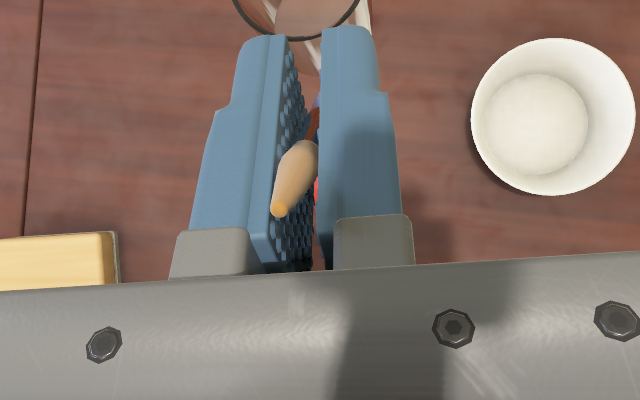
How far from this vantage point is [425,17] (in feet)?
1.35

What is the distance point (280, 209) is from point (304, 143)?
0.086 ft

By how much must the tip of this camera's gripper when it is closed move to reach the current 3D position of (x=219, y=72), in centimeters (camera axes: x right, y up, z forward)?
(-8.0, 7.8, 30.5)

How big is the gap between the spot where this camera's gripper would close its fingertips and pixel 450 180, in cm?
29.9

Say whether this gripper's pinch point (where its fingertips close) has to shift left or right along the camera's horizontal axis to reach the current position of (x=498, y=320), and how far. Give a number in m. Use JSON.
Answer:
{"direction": "right", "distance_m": 0.021}

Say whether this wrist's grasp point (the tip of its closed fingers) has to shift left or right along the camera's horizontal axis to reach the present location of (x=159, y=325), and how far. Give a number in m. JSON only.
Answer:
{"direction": "left", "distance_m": 0.020}

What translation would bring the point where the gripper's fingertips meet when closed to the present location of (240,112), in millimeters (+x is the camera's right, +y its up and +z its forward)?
(-14, -9, -29)

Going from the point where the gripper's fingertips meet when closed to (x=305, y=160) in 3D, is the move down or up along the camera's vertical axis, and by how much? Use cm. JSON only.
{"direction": "down", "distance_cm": 1.8}

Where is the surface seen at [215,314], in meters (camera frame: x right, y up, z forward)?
(-0.013, -0.014, 0.068)

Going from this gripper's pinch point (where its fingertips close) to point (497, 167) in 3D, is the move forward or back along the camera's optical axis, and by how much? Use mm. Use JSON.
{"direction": "forward", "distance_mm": 243}

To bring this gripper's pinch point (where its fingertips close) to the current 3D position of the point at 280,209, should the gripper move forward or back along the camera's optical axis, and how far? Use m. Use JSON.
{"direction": "back", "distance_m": 0.054}

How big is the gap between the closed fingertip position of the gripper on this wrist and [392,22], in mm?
312

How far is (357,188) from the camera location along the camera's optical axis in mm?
85

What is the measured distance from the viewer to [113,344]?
68 mm

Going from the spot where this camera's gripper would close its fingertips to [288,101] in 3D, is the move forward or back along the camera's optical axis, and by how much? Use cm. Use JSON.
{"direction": "back", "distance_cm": 1.9}

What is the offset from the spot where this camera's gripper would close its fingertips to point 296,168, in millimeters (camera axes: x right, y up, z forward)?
(-3, -20, -43)

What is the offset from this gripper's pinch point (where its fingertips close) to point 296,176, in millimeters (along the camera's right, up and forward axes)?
(-3, -21, -45)

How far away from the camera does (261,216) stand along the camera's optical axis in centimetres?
8.6
